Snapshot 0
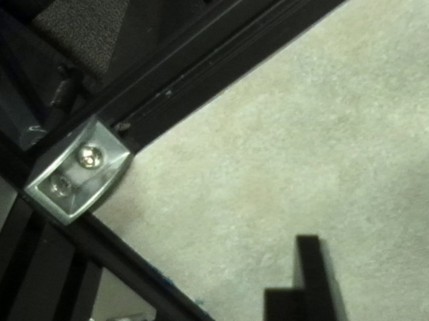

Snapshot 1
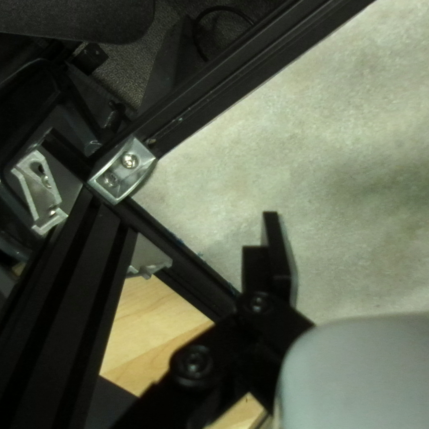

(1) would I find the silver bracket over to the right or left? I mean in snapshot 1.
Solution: left
